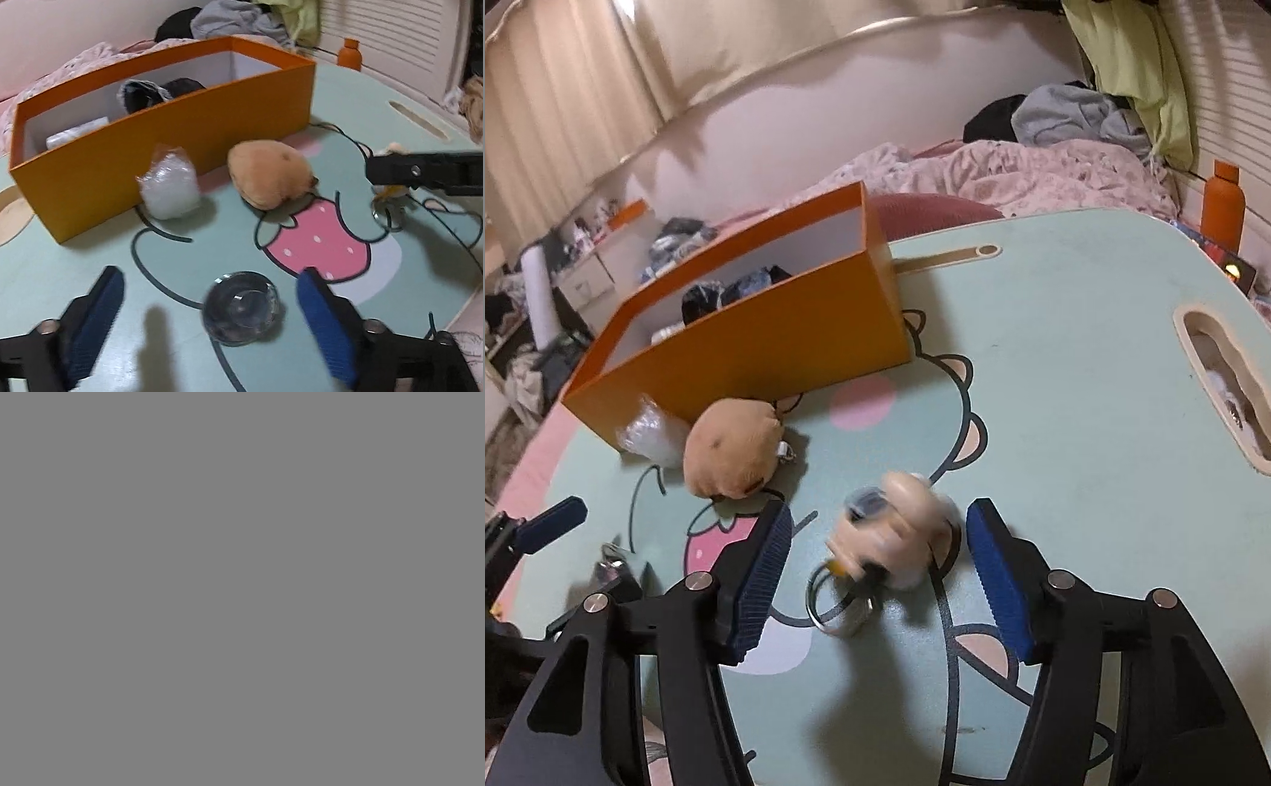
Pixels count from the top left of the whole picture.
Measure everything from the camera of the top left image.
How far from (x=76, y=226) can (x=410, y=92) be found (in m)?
0.871

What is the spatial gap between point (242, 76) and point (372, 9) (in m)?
0.716

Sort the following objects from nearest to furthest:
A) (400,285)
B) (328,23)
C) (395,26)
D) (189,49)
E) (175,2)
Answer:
(400,285), (189,49), (395,26), (328,23), (175,2)

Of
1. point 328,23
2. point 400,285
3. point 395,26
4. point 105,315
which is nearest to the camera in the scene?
point 105,315

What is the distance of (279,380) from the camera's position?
0.107 m

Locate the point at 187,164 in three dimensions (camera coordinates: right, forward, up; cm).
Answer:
(-3.3, 16.5, 2.0)

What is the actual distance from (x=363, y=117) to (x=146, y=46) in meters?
1.200

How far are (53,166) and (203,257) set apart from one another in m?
0.102

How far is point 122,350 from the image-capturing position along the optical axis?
4.43 inches

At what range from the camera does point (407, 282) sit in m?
0.142

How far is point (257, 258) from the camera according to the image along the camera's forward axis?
0.516ft

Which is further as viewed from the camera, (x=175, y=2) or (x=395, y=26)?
(x=175, y=2)

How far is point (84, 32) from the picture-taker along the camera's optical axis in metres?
0.972

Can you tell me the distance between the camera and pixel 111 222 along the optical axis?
174mm

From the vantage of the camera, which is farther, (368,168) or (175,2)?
(175,2)

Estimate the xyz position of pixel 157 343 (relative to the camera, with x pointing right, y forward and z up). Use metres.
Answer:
(-0.040, 0.117, -0.074)

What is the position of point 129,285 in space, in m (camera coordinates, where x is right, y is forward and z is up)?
(-0.062, 0.141, -0.051)

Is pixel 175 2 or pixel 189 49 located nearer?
pixel 189 49

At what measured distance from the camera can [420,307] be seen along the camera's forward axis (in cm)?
12.8

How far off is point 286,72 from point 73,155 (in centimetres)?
16.2

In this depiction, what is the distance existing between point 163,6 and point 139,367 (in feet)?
4.745

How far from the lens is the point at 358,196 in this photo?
19.5 centimetres

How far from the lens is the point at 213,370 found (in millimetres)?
110
